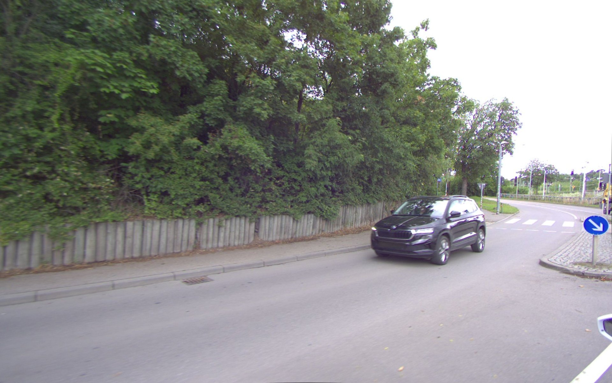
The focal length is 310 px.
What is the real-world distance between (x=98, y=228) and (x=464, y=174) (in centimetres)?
4580

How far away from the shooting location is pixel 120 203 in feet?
23.7

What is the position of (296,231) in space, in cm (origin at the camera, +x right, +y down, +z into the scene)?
(-41, 123, 1060)

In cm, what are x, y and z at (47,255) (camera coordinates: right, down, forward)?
(-502, 114, 604)

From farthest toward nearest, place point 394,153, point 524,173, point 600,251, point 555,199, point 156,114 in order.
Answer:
point 524,173 > point 555,199 > point 394,153 > point 600,251 > point 156,114

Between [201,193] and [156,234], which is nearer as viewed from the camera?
[156,234]

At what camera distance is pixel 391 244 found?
805cm

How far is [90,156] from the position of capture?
705 centimetres

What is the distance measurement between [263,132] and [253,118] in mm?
469

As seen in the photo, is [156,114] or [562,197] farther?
[562,197]

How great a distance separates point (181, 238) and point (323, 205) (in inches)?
205

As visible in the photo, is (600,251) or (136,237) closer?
(136,237)

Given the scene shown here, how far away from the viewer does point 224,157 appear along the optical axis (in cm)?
850

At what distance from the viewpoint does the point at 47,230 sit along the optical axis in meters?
6.01

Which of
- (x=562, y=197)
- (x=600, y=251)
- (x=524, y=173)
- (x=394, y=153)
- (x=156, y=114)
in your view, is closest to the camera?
(x=156, y=114)

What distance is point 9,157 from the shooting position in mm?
6016

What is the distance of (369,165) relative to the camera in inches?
498

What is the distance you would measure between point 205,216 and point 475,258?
6939mm

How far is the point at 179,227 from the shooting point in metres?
7.66

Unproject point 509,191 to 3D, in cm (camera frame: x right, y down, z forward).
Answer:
(5005, -65, 7809)

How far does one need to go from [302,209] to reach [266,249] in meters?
2.62

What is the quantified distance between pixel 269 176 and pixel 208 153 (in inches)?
103

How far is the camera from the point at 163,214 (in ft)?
24.4
